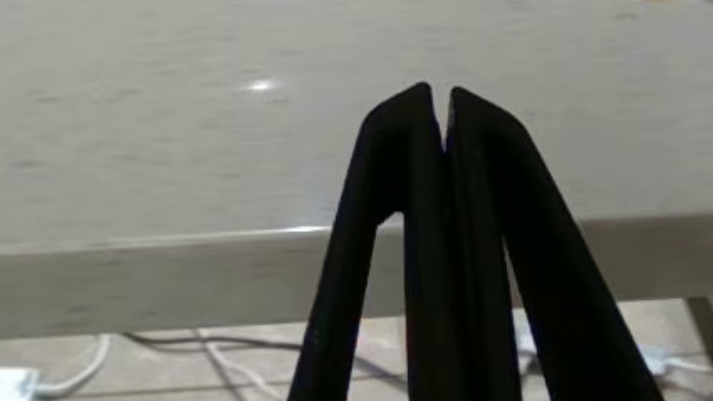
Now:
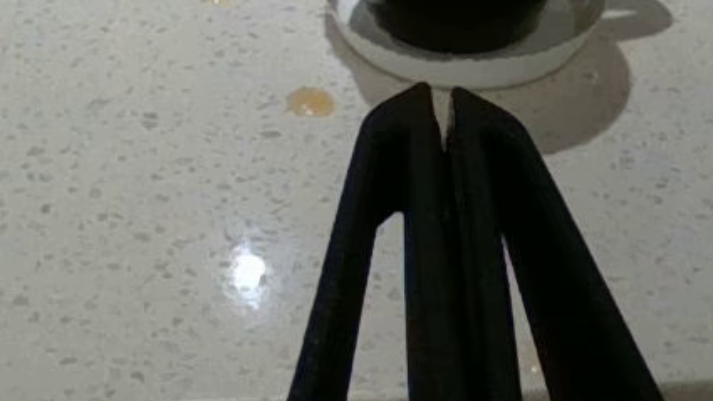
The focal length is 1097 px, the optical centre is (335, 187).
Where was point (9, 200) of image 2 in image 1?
[425, 65]
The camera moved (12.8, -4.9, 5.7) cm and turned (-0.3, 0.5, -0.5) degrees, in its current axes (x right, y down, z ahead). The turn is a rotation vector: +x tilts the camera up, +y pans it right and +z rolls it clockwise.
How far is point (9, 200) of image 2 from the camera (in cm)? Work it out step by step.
Same point in image 1: (425, 65)
Lens distortion: small
With the camera's turn undone = (425, 65) rotated by (0.3, -0.5, 0.5) degrees = (417, 60)
Disparity in x = 417 − 9 = 408 px
Pixels from centre = 417 − 335 = 82 px
Depth = (focal length × move right − pixels from centre × move ahead) / disparity = (1097 × 12.8 − 82 × 5.7) / 408 = (14041.6 − 467.4) / 408 = 13574.2 / 408 = 33.3 cm
